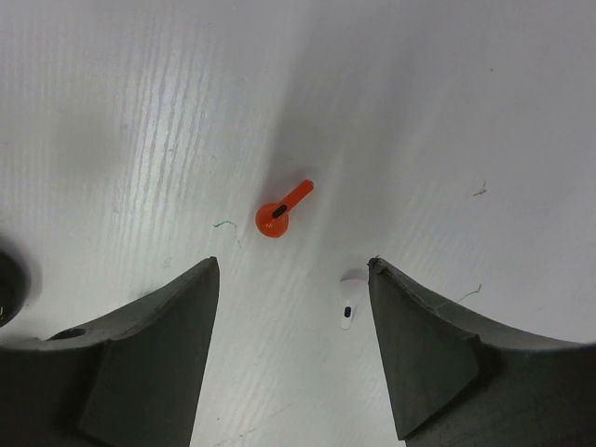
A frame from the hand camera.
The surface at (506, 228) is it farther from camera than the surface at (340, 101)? yep
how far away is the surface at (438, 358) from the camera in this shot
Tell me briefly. 7.8 centimetres or so.
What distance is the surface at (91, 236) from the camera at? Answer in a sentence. The camera is 17.9 centimetres from the surface at (91, 236).
